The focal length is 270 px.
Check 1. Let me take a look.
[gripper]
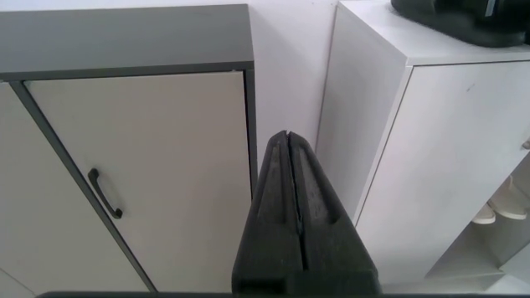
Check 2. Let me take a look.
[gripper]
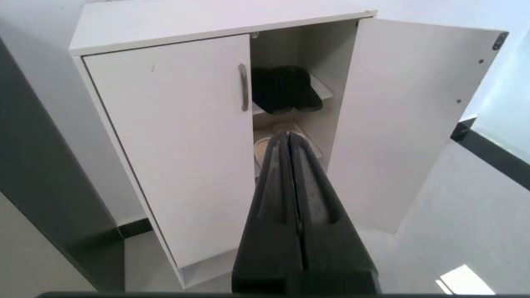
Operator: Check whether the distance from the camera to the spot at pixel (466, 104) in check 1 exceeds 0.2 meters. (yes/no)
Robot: Yes
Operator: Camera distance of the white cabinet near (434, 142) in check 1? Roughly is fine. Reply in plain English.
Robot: Looks like 0.35 meters.
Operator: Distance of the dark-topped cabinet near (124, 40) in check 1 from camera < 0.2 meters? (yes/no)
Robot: No
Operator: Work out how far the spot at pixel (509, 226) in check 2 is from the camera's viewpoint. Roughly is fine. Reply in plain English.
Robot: 0.99 meters from the camera.
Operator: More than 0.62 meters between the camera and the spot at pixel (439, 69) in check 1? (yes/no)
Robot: No
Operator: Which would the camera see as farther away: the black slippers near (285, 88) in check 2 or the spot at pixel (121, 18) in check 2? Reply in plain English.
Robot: The black slippers near (285, 88) in check 2 is further away.
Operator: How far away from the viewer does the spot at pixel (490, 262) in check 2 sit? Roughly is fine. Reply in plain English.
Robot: Looks like 0.89 meters.
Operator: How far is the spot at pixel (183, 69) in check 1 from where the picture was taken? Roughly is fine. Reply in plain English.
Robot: Somewhere near 0.27 meters.
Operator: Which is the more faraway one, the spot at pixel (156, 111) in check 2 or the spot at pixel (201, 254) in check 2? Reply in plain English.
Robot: The spot at pixel (201, 254) in check 2.
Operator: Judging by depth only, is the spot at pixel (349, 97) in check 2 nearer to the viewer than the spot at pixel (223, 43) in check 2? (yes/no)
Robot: No
